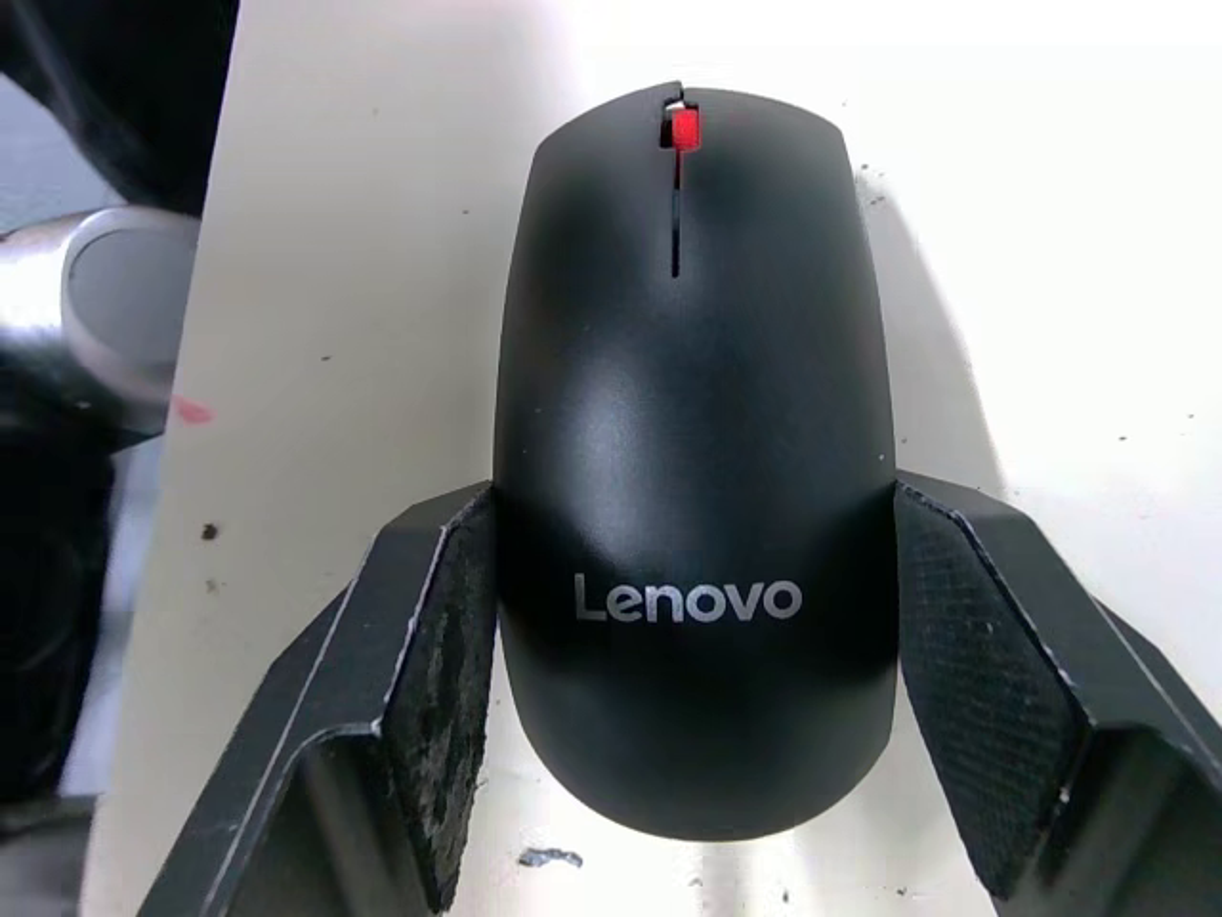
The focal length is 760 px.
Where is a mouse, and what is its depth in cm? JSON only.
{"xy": [694, 444], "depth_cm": 8.6}
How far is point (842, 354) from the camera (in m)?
0.094
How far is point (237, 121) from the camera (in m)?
0.160
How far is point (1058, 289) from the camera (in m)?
0.124
